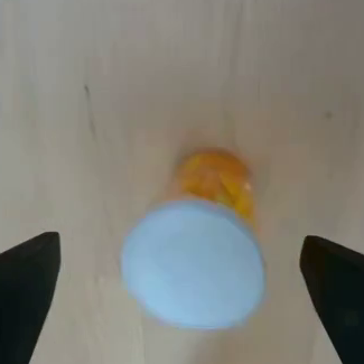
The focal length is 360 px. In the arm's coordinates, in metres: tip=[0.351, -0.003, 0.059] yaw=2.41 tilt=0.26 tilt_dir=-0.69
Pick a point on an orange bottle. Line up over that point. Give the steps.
Orange bottle: pixel (196, 254)
Going straight down, the gripper lands at: (182, 254)
Error right in the image ≈ 0.005 m
Error up in the image ≈ 0.002 m
Image right, in the arm's axes = (cos(yaw), sin(yaw)) = (cos(2.41), sin(2.41)) = (-0.744, 0.668)
Image up, in the arm's axes = (-sin(yaw), cos(yaw)) = (-0.668, -0.744)
Move = error right × image right + error up × image up = 0.005 × (-0.744, 0.668) + 0.002 × (-0.668, -0.744) = (-0.005, 0.002) m
Goal = tip + move = (0.351, -0.003) + (-0.005, 0.002) = (0.346, -0.001) m
Length of the move = √((-0.005)² + 0.002²) = 0.005 m
Already lined up (within 0.02 m)? 0.005 < 0.02, so yes
